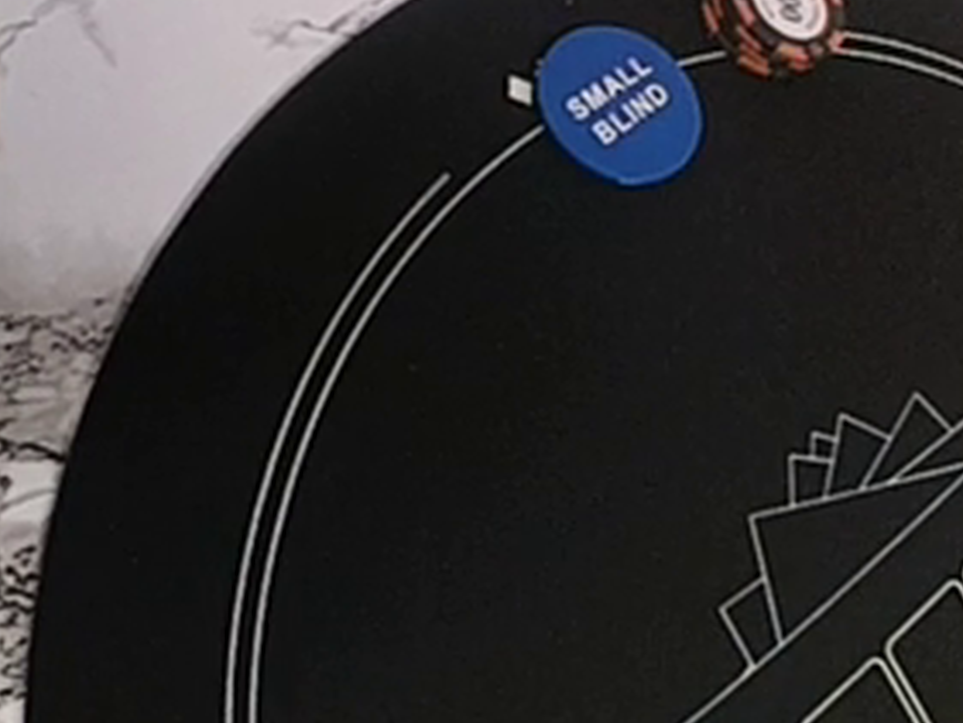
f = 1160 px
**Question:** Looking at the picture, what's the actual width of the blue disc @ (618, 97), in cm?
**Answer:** 4.9

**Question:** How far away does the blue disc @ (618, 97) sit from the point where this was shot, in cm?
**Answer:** 31.0

